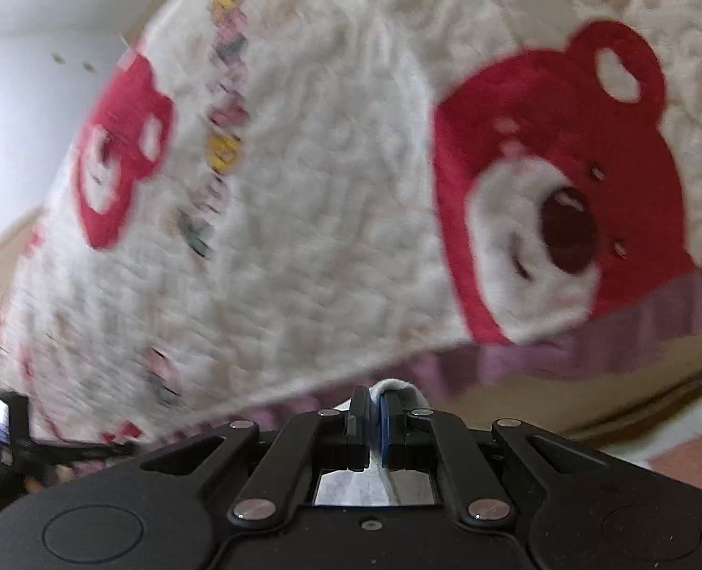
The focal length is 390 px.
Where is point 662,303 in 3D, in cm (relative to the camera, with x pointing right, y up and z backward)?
(20.3, -1.0, -20.0)

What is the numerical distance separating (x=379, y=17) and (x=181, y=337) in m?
0.340

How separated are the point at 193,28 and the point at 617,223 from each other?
15.13 inches

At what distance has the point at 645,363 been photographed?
0.693 feet

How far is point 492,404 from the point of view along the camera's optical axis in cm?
29.0

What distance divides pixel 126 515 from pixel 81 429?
0.712m

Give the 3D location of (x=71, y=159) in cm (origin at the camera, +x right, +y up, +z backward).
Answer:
(-39.8, 18.2, -43.8)

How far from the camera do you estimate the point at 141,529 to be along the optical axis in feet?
0.149

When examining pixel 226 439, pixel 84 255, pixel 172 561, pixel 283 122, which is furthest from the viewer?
pixel 84 255

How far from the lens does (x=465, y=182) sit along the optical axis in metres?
0.220

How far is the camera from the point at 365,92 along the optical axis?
0.247 m

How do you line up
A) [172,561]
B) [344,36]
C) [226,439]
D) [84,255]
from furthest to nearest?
[84,255], [344,36], [226,439], [172,561]

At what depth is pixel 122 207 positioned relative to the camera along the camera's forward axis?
373 millimetres

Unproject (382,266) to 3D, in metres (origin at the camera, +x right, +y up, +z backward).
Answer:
(0.022, 0.013, -0.283)

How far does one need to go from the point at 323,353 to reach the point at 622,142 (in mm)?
272

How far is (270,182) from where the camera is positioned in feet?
0.970

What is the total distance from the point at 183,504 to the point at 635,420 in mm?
317

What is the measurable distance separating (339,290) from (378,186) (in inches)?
3.31

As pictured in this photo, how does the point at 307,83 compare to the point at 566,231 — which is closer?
the point at 566,231

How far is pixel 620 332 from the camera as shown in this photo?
0.206 m

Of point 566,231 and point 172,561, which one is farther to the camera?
point 566,231

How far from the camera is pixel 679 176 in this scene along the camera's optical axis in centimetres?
18.2

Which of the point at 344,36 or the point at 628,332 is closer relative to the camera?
the point at 628,332
